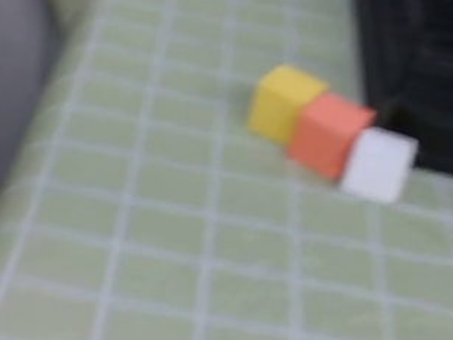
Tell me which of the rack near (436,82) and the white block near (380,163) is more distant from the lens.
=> rack
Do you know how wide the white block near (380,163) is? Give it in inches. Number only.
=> 1.4
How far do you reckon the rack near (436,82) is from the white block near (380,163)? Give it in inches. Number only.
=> 5.6
